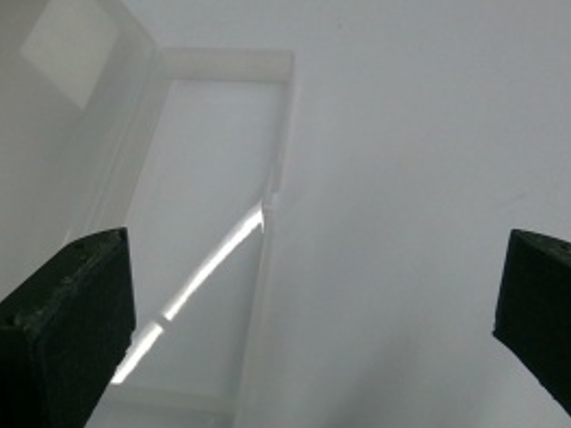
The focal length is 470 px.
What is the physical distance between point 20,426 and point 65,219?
0.164m

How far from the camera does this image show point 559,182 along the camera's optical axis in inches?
8.27

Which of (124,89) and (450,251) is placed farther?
(124,89)

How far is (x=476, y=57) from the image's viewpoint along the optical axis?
256mm

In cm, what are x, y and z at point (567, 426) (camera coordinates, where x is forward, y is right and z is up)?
(15.8, 9.5, -7.2)

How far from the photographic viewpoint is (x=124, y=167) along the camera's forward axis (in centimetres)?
22.9

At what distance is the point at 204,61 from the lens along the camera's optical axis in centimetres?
26.5

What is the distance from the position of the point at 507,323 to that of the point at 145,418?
0.422 ft

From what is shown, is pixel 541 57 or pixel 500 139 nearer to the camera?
pixel 500 139

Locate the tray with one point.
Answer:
[208,223]

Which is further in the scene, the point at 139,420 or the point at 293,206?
the point at 293,206

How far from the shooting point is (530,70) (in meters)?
0.249

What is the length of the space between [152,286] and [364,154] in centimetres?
11.4

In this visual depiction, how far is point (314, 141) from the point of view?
0.231 meters

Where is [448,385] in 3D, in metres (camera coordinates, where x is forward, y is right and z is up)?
(0.167, 0.058, -0.061)

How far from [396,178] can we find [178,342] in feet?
0.391

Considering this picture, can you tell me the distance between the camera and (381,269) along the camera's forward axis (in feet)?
0.631

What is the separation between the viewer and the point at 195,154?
0.231 m
